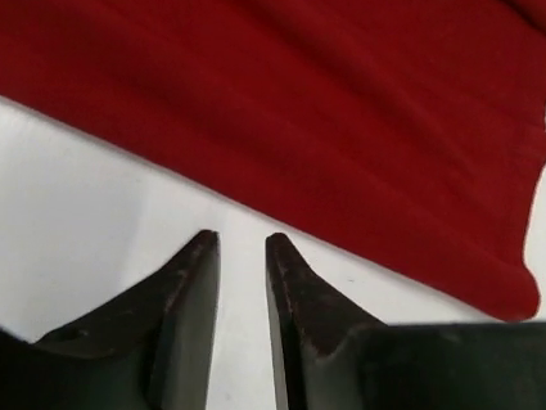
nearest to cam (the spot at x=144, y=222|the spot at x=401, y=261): spot at x=144, y=222
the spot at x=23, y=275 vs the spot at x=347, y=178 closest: spot at x=23, y=275
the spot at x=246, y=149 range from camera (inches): 8.8
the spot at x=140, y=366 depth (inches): 2.8
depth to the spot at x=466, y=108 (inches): 11.6
